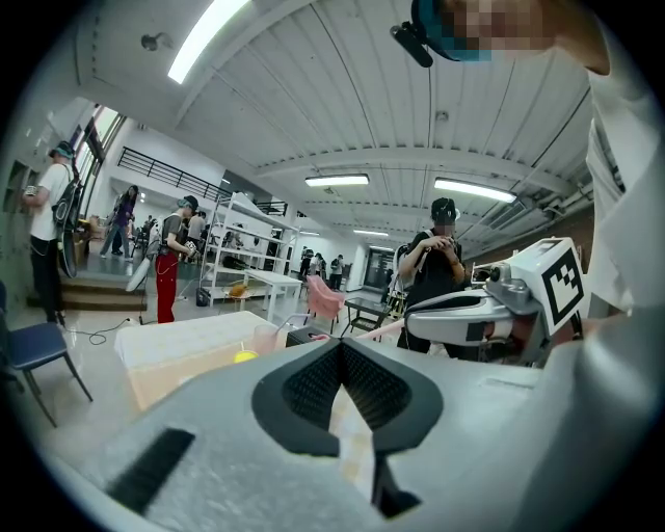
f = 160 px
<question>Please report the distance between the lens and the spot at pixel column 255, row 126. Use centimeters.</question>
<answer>around 171.0cm</answer>
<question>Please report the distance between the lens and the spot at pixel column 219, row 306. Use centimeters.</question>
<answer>around 229.4cm</answer>
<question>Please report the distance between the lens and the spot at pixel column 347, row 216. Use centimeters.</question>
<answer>around 451.7cm</answer>
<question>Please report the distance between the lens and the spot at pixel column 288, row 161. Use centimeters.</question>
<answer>around 253.6cm</answer>
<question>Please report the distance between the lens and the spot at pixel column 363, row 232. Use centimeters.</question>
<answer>around 464.7cm</answer>
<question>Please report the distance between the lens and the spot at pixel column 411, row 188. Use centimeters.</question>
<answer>around 270.7cm</answer>
